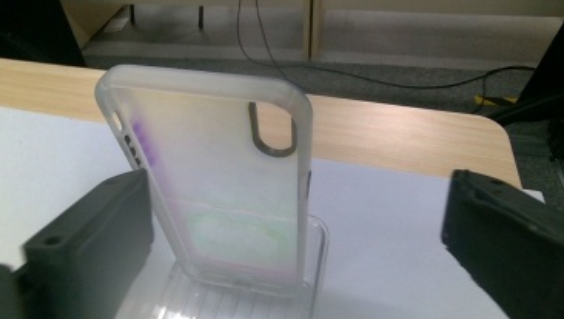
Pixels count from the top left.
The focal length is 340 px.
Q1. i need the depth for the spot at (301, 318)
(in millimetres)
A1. Looks like 194 millimetres.

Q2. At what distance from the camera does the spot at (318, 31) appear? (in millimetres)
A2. About 1411 millimetres.

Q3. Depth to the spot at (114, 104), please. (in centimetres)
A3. Roughly 11 centimetres from the viewpoint.

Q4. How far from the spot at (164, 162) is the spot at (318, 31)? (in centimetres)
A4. approx 140 centimetres

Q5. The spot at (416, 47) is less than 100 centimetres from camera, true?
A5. no

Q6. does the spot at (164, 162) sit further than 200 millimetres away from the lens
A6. no

